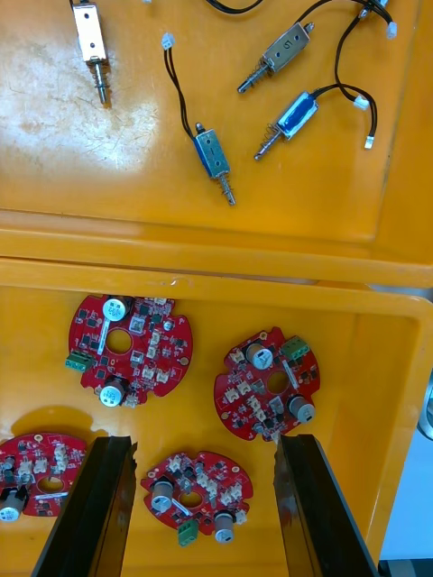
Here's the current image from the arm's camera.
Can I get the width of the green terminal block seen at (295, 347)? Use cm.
1.8 cm
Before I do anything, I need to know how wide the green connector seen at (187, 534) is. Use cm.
1.6 cm
